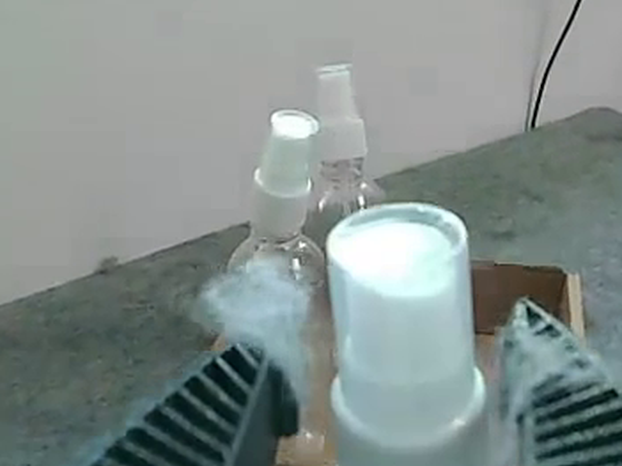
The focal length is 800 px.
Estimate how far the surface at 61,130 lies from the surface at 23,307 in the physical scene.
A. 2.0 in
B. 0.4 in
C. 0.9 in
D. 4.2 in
D. 4.2 in
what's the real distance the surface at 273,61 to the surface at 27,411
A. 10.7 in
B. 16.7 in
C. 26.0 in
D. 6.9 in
A. 10.7 in
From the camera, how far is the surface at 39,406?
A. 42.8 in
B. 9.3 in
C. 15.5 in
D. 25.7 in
C. 15.5 in
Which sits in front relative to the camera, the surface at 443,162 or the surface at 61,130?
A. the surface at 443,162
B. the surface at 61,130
B. the surface at 61,130
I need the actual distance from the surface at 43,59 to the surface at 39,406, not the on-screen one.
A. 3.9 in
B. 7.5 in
B. 7.5 in
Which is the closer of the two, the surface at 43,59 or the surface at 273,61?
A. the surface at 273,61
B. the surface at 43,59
B. the surface at 43,59
